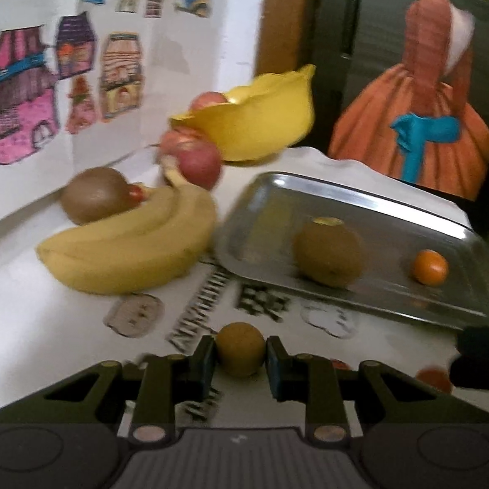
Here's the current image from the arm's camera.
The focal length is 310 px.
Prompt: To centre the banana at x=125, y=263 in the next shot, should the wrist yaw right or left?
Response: Left

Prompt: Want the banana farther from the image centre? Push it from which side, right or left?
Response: Right

